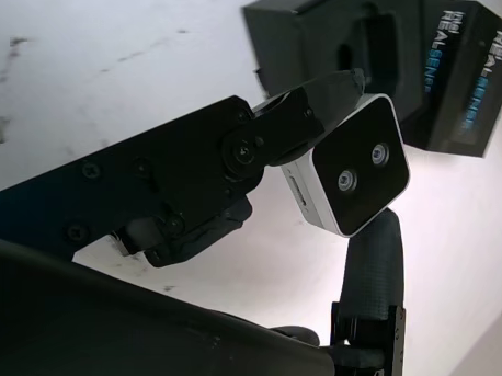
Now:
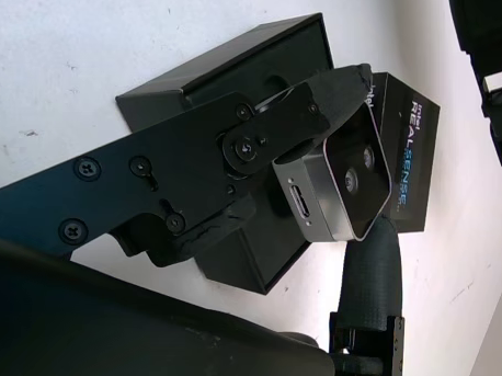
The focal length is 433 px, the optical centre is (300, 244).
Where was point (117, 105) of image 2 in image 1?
[244, 15]
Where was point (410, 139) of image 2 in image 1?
[488, 69]
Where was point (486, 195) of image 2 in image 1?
out of view
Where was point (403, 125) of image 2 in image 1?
[483, 54]
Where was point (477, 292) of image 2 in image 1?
out of view
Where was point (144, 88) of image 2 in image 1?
[265, 3]
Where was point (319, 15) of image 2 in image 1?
out of view
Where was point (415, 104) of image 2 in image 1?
[501, 34]
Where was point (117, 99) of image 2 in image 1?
[244, 9]
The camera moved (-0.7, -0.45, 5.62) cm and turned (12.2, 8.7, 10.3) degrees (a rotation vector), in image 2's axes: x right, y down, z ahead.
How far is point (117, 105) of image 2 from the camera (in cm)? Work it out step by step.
Same point in image 1: (244, 15)
Lens distortion: small
Corrected for the turn = (244, 15) rotated by (-12.2, -8.7, -10.3) degrees = (152, 135)
Shift in x = 152 - 117 = 35 px
Pixels from centre = 152 - 300 = -148 px
Depth = (focal length * move right - pixels from centre * move ahead) / shift = (433 * (-0.7) - (-148) * 5.62) / 35 = (-303.1 - (-831.76)) / 35 = 528.66 / 35 = 15.1 cm
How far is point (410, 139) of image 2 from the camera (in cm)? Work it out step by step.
Same point in image 1: (488, 69)
Lens distortion: small
Corrected for the turn = (488, 69) rotated by (-12.2, -8.7, -10.3) degrees = (383, 153)
Shift in x = 383 - 410 = -27 px
Pixels from centre = 383 - 300 = 83 px
Depth = (focal length * move right - pixels from centre * move ahead) / shift = (433 * (-0.7) - 83 * 5.62) / (-27) = (-303.1 - 466.46) / (-27) = -769.56 / (-27) = 28.5 cm
